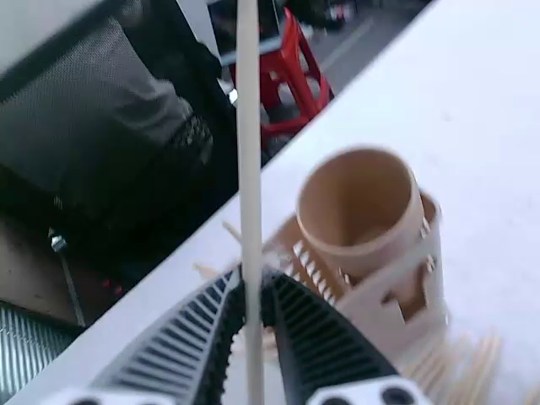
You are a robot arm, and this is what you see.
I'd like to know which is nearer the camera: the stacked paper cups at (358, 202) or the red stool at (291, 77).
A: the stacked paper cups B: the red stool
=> A: the stacked paper cups
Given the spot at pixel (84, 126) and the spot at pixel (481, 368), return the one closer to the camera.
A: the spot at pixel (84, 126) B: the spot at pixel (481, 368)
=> B: the spot at pixel (481, 368)
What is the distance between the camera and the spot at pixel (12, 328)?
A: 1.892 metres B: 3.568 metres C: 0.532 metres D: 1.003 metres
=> D: 1.003 metres
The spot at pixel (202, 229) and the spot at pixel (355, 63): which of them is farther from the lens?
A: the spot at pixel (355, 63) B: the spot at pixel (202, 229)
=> A: the spot at pixel (355, 63)
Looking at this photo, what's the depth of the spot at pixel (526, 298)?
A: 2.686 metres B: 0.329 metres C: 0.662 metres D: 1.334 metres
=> B: 0.329 metres
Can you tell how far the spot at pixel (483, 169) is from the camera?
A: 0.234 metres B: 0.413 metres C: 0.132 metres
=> B: 0.413 metres
